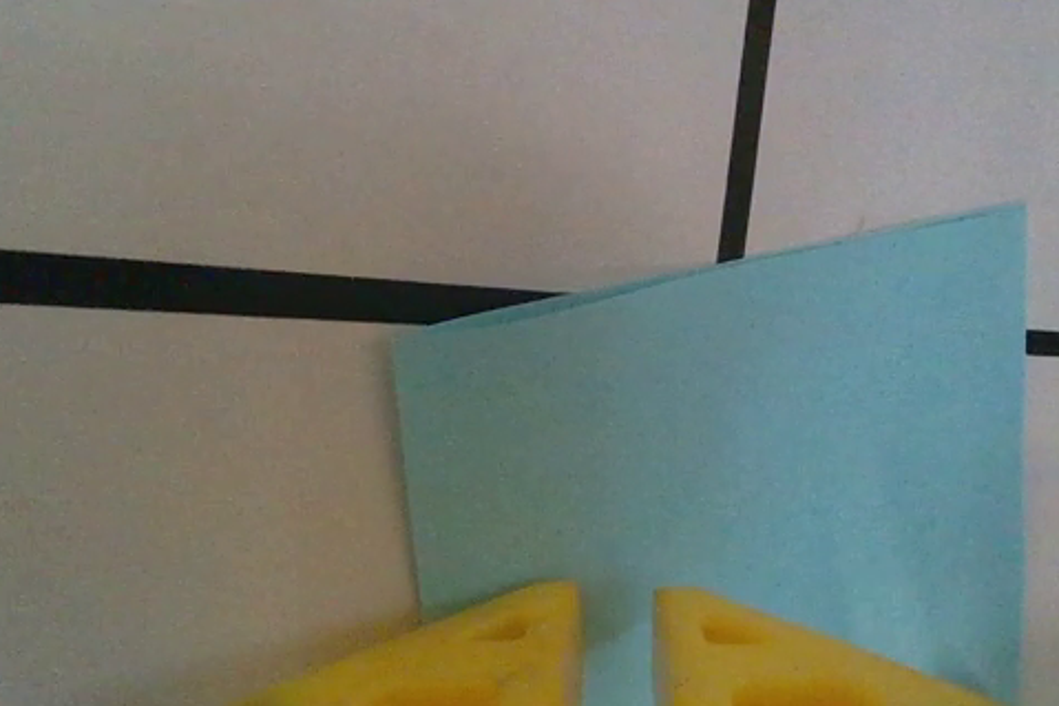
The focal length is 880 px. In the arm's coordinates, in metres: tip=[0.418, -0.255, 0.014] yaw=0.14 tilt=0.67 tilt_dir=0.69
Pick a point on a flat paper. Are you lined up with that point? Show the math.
Flat paper: pixel (781, 414)
Spot straight below the gripper: (596, 615)
Gap right in the picture: about 0.027 m
Gap up in the picture: about 0.019 m
Picture right, in the arm's axes = (cos(yaw), sin(yaw)) = (cos(0.14), sin(0.14)) = (0.990, 0.140)
Picture up, in the arm's axes = (-sin(yaw), cos(yaw)) = (-0.140, 0.990)
Move = gap right * picture right + gap up * picture up = 0.027 * (0.990, 0.140) + 0.019 * (-0.140, 0.990) = (0.024, 0.023) m
Target = tip + move = (0.418, -0.255) + (0.024, 0.023) = (0.442, -0.232) m
Length of the move = sqrt(0.024^2 + 0.023^2) = 0.033 m
Lined up (within 0.02 m)? 0.033 >= 0.02, so no
